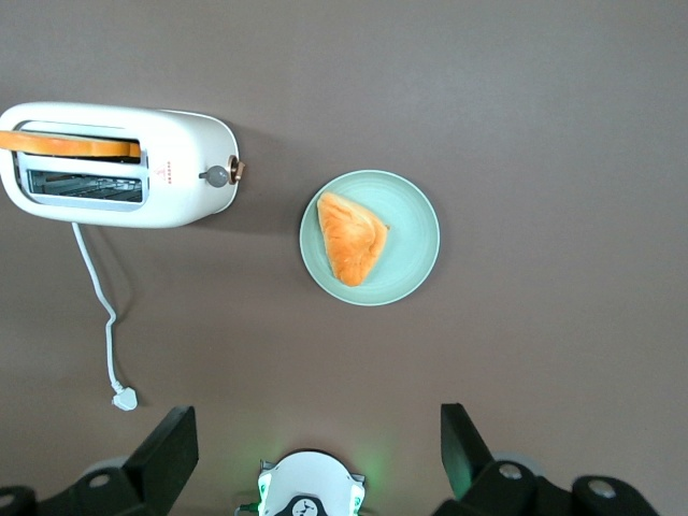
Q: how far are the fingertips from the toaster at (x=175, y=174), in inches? 14.4in
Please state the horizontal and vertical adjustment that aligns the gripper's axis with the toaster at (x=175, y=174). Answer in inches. left: 7.0in, up: 4.2in
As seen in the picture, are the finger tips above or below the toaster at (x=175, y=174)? below
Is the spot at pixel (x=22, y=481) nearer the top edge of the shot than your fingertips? no
